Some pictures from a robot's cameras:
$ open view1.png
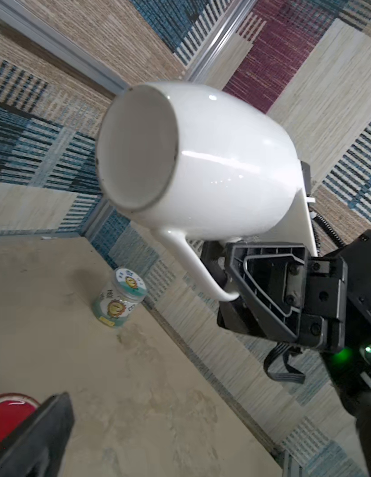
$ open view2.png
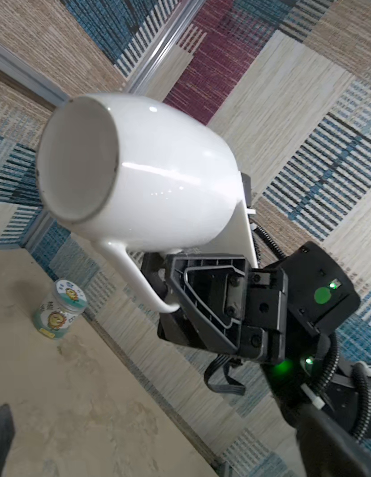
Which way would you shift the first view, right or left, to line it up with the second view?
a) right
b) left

b

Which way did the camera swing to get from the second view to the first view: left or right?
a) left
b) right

a

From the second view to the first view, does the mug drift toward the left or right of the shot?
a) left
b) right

b

